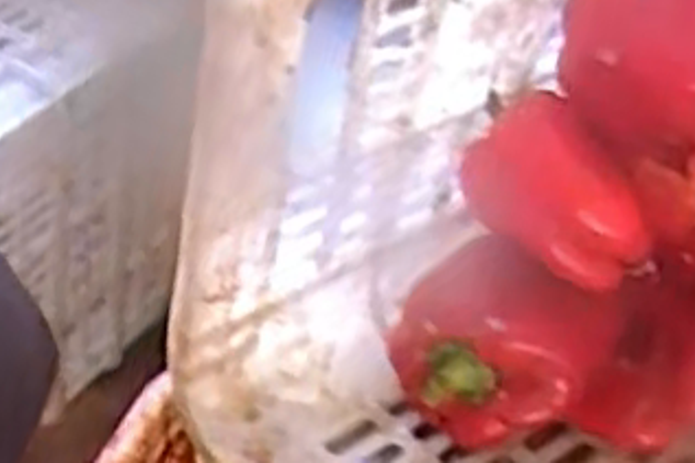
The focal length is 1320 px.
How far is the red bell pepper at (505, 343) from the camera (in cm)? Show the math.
Edge pixels: (548, 270), (433, 424)
Real size ≈ 8.4 cm
Size in the image = √((548 − 433)² + (424 − 270)²) = 192 px
Distance = focal length × real size / size in the image = 1320 × 8.4 / 192 = 57.8 cm
